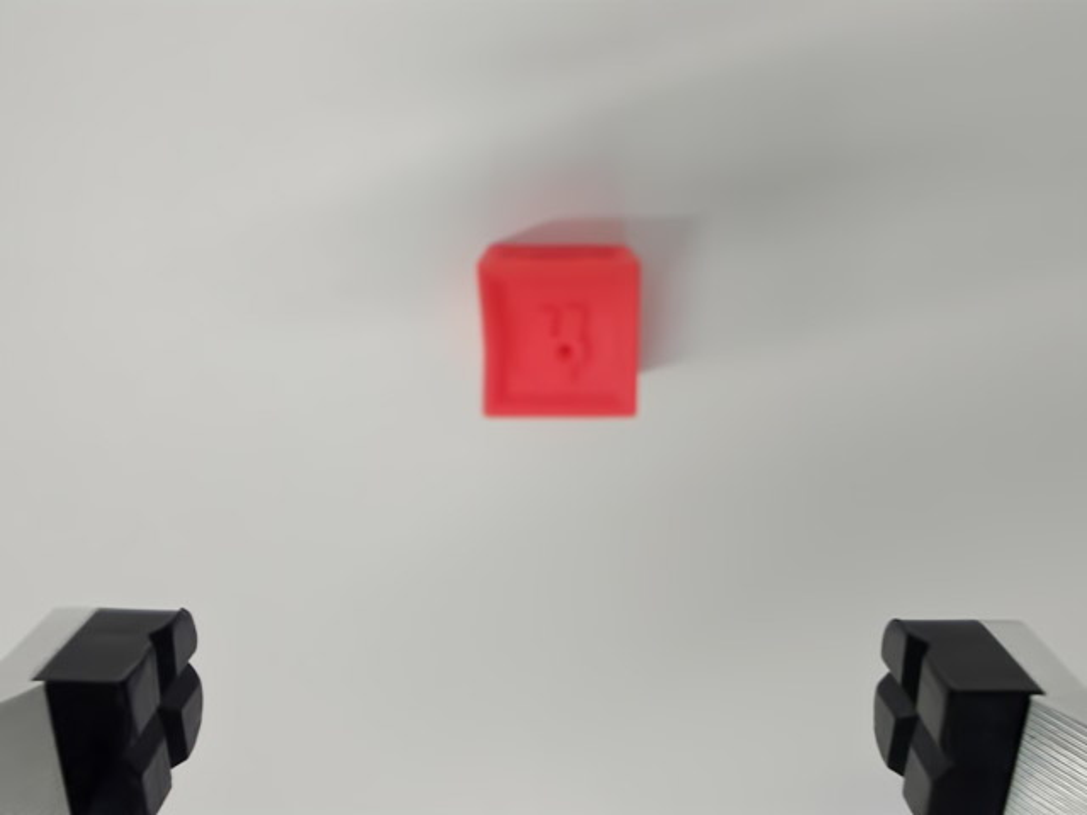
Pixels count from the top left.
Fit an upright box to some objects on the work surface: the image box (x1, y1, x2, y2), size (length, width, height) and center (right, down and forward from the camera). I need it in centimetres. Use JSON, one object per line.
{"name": "red plastic cube", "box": [479, 244, 640, 416], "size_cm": [5.5, 5.2, 5.2], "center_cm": [0.6, -3.2, 31.5]}

